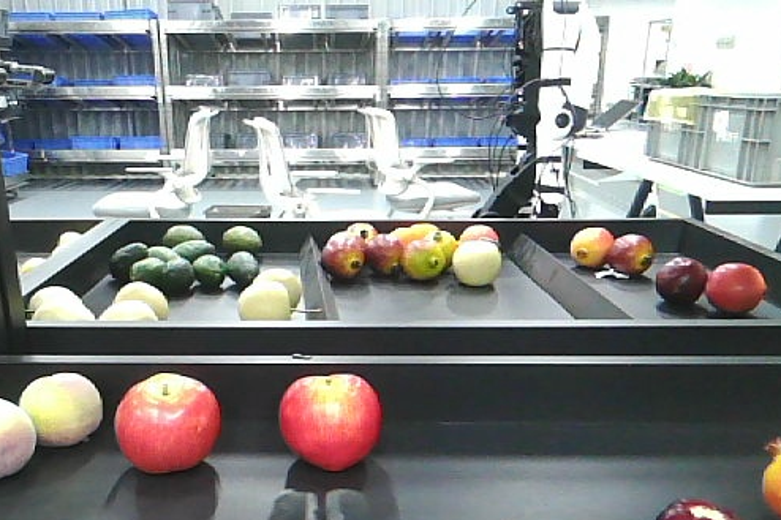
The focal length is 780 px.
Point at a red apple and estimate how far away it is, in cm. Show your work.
Location: (169, 411)
Edges: (114, 423), (220, 423)
Size in the image = 220 - 114 = 106 px
True size ≈ 9.7 cm
Depth = focal length × true size / size in the image = 780 × 9.7 / 106 = 71.4 cm
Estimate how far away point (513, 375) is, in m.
0.840
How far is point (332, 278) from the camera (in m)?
1.419
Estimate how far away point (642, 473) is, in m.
0.745
